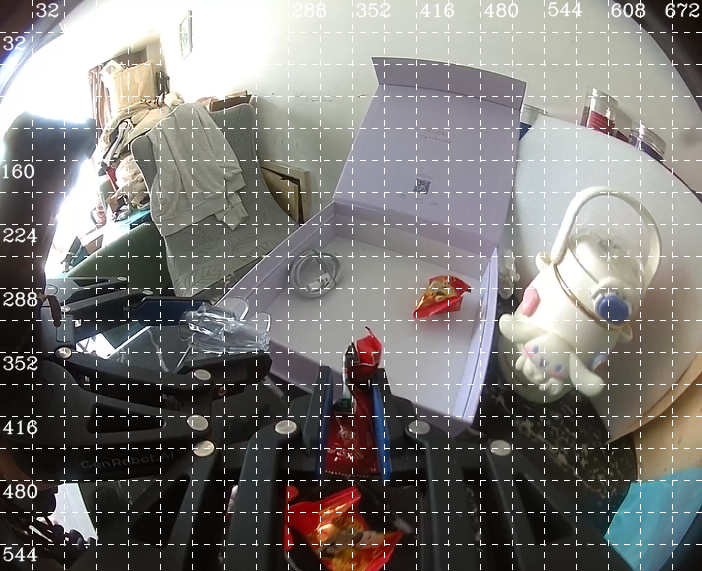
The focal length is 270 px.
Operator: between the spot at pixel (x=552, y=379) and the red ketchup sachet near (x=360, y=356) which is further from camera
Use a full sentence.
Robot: Depth comparison of the spot at pixel (x=552, y=379) and the red ketchup sachet near (x=360, y=356): the farther is the spot at pixel (x=552, y=379).
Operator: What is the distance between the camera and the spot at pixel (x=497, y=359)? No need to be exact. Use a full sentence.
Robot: From where the picture was taken, the spot at pixel (x=497, y=359) is about 25 cm away.
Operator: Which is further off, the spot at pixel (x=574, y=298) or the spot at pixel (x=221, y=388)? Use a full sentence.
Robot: Given the spot at pixel (x=574, y=298) and the spot at pixel (x=221, y=388), the farther one from the lens is the spot at pixel (x=574, y=298).
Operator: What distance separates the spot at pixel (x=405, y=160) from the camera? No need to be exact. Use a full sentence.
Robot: Looking through the camera, the spot at pixel (x=405, y=160) is about 31 cm away.
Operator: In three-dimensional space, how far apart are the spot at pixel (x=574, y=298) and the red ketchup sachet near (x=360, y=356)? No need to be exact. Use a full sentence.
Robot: The 3D distance between the spot at pixel (x=574, y=298) and the red ketchup sachet near (x=360, y=356) comes to 15 cm.
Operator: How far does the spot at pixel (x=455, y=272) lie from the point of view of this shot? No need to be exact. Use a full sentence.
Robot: The z-distance from the camera to the spot at pixel (x=455, y=272) is 33 cm.
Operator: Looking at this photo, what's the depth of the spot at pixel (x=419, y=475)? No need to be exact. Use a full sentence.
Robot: The camera depth at the spot at pixel (x=419, y=475) is 7 cm.
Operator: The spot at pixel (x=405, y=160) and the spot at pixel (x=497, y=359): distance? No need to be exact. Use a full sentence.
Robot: The actual distance between the spot at pixel (x=405, y=160) and the spot at pixel (x=497, y=359) is close to 27 cm.
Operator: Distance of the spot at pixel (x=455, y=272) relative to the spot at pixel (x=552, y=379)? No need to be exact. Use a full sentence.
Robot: As the crow flies, the spot at pixel (x=552, y=379) to the spot at pixel (x=455, y=272) is 20 cm.
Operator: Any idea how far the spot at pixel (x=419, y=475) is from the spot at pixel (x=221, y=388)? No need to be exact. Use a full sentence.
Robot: The distance separating the spot at pixel (x=419, y=475) and the spot at pixel (x=221, y=388) is roughly 9 cm.
